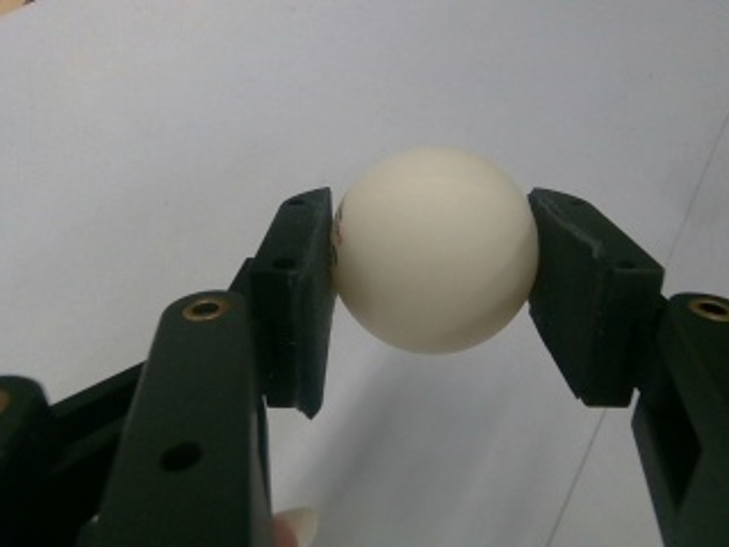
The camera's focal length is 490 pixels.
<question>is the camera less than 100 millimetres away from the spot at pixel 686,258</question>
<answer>No.</answer>
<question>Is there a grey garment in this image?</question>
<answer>No.</answer>
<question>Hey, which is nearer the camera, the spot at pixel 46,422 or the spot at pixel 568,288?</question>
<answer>The spot at pixel 46,422.</answer>
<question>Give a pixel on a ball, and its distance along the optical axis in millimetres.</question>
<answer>438,247, 98 millimetres</answer>
